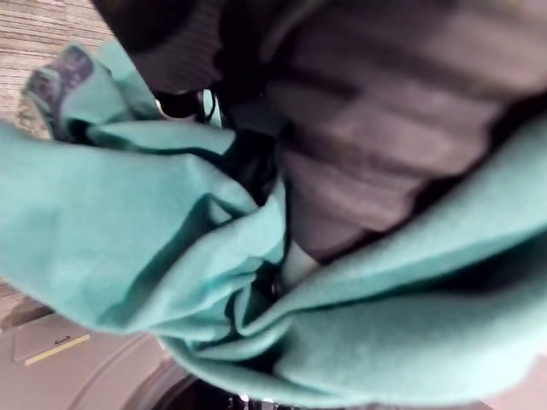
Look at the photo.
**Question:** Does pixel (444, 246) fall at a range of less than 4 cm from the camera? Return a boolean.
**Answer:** False

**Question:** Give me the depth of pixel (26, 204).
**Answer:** Roughly 6.4 cm from the viewpoint.

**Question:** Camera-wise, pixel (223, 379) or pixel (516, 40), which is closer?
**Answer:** Pretty sure it's pixel (516, 40).

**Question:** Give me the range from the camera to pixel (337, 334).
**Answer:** 6.0 cm, roughly.

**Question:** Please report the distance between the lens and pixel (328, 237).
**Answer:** It's about 6.4 cm away.

